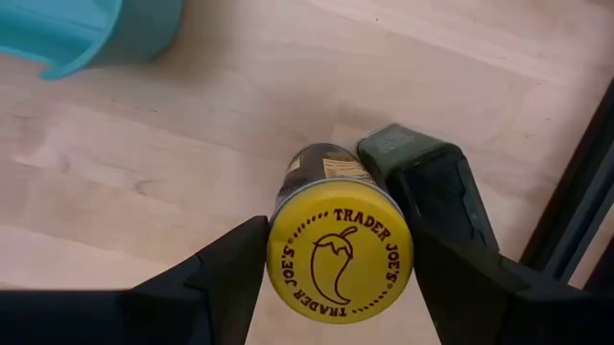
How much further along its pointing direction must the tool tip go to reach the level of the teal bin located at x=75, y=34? About 96 mm, forward only.
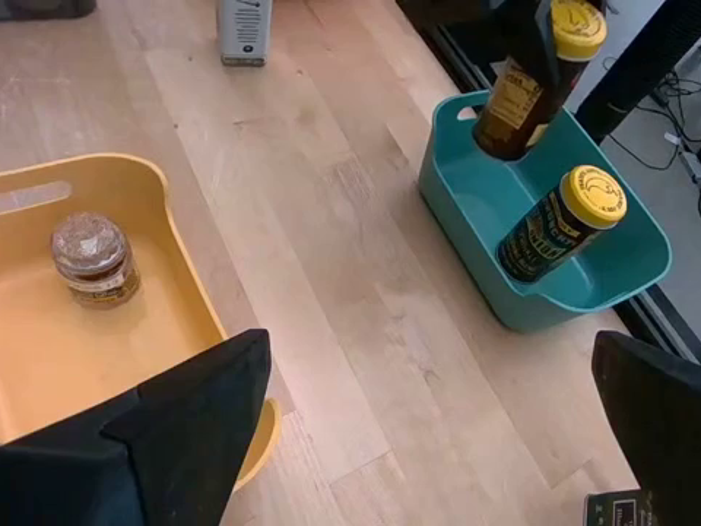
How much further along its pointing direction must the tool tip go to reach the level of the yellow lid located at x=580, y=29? About 219 mm, forward only.
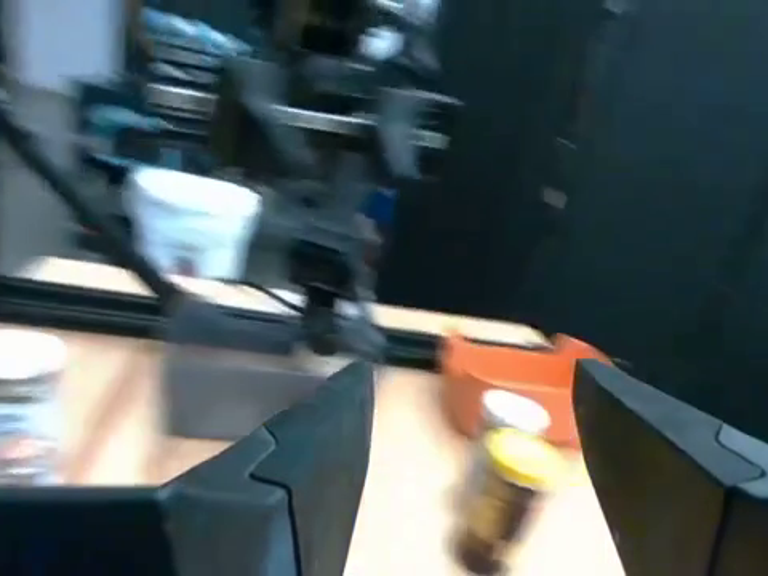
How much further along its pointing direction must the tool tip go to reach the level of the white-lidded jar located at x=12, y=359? About 202 mm, forward only.
